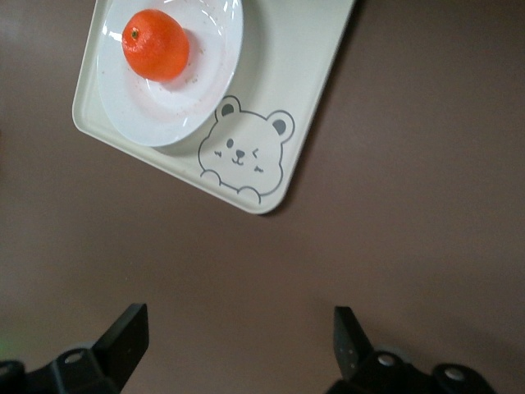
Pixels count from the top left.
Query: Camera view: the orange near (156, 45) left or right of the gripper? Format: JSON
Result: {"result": "left"}
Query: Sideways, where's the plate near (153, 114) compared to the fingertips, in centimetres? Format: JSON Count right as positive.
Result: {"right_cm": -13.3}
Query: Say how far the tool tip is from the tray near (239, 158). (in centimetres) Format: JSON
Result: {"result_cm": 21.9}
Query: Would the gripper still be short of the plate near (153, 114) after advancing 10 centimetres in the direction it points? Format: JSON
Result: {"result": true}
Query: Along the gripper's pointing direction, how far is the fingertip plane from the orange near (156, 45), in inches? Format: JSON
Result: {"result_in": 8.1}
